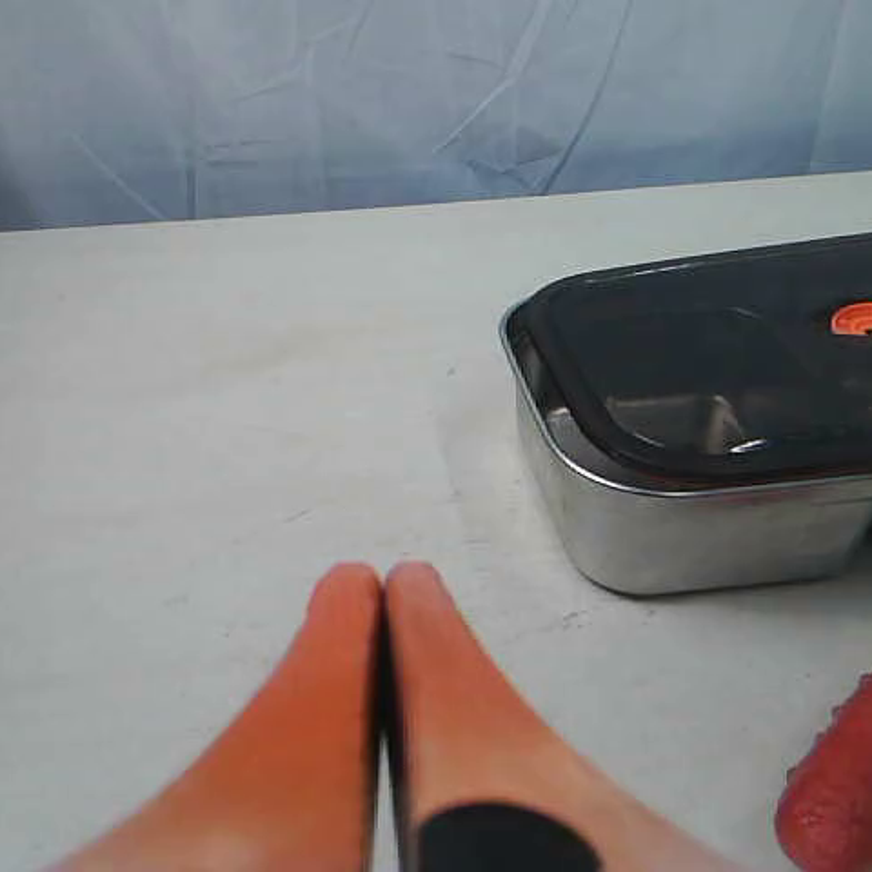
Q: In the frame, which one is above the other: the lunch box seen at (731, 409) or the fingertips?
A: The lunch box seen at (731, 409)
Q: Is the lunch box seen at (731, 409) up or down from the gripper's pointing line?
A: down
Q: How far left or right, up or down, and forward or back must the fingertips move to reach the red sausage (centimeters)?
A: right 13.1 / down 11.7 / forward 9.4
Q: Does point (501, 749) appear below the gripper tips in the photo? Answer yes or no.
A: Yes
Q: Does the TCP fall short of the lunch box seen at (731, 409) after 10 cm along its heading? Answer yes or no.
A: Yes
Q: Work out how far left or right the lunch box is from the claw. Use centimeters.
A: right 12.4
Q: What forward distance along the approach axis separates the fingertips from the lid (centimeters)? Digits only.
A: 21.7
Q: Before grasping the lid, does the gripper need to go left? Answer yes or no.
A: No
